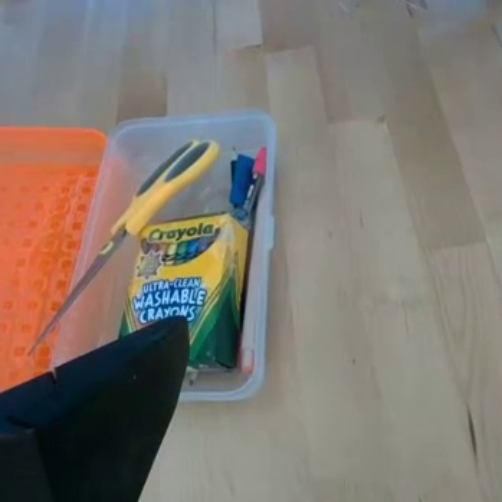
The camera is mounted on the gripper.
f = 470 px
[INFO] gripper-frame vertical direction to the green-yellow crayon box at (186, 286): Down
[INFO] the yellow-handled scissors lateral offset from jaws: 13.4 centimetres to the left
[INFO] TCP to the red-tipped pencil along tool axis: 26.3 centimetres
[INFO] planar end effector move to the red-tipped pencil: 5.5 centimetres to the left and 0.6 centimetres up
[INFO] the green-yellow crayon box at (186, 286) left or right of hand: Left
